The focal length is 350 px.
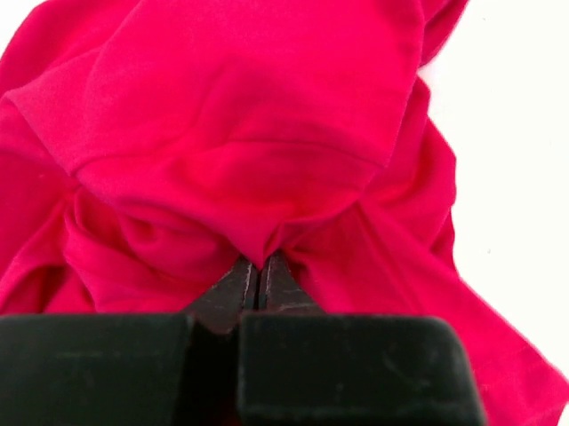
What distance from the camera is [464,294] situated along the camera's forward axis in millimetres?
146

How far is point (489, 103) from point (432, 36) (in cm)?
4.4

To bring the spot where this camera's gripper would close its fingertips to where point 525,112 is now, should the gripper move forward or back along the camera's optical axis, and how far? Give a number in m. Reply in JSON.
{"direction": "forward", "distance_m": 0.019}

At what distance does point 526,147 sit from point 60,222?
0.23m

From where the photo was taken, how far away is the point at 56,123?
0.15 metres

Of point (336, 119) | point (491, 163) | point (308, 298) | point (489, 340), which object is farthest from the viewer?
point (491, 163)

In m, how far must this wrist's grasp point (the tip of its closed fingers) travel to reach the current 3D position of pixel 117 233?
0.07

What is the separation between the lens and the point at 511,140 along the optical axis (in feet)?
0.55

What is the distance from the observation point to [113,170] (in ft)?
0.45

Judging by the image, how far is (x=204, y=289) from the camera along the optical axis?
0.15 meters

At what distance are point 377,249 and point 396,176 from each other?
3.5 cm

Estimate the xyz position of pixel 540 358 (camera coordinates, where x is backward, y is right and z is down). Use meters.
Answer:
(-0.144, 0.109, 0.059)

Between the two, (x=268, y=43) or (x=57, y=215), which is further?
(x=57, y=215)

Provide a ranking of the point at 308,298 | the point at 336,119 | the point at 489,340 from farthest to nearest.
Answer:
the point at 489,340 → the point at 336,119 → the point at 308,298

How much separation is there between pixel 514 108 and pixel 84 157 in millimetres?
199

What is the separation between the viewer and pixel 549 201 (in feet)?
0.54

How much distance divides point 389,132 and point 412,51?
0.110 ft

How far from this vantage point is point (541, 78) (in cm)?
16.9

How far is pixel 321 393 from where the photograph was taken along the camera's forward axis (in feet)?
0.10

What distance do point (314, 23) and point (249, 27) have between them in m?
0.02

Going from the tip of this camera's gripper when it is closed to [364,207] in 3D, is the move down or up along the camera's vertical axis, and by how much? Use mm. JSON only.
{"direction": "up", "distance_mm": 21}

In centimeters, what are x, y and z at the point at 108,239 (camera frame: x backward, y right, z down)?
(-15.4, -7.5, 1.0)

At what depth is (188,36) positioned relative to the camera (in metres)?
0.14

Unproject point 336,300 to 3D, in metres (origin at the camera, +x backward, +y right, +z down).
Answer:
(-0.141, 0.024, 0.034)

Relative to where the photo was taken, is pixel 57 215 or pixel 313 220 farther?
pixel 57 215

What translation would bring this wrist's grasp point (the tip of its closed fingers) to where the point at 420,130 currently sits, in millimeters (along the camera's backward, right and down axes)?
(-8, 70, -56)
